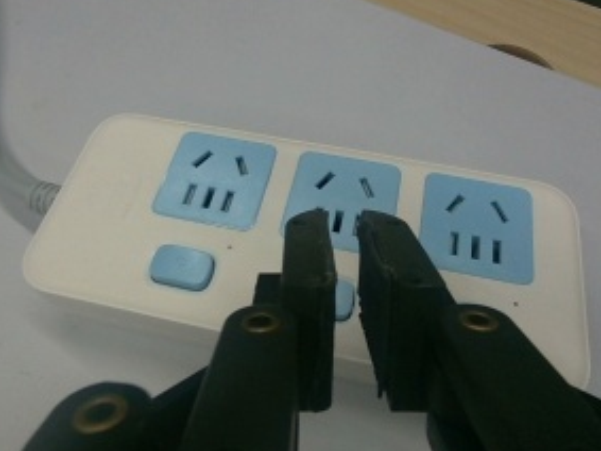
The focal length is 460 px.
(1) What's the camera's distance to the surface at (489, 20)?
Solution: around 263 millimetres
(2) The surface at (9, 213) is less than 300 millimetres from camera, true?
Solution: yes
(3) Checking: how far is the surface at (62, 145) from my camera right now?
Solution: around 198 millimetres
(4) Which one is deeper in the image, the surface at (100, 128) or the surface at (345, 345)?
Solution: the surface at (100, 128)
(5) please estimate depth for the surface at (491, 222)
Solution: around 143 millimetres
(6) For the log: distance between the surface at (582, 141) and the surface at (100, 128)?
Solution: around 196 millimetres
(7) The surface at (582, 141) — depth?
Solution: around 197 millimetres
